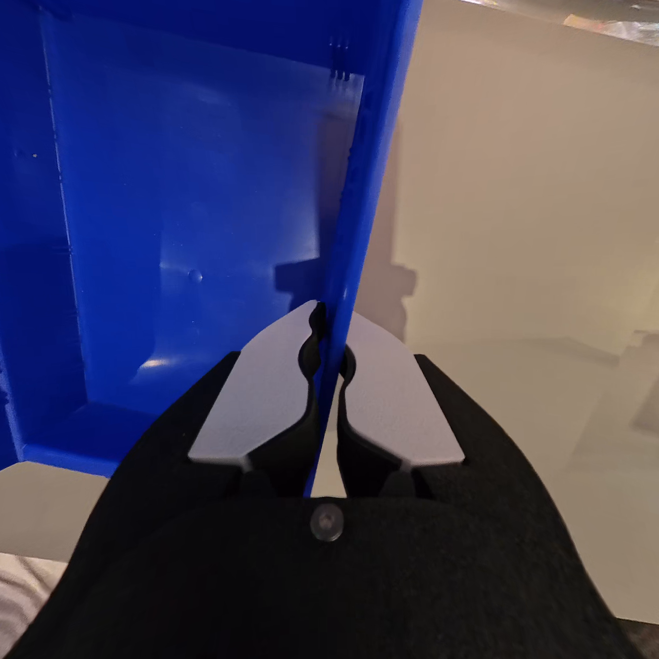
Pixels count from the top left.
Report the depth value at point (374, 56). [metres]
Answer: 0.104 meters
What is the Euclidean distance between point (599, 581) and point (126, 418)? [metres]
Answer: 0.519 meters
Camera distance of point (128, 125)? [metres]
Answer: 0.165 meters
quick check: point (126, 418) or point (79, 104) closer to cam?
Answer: point (79, 104)
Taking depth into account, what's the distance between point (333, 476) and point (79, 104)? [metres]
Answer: 0.320 meters
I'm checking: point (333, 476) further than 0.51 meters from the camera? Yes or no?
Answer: no
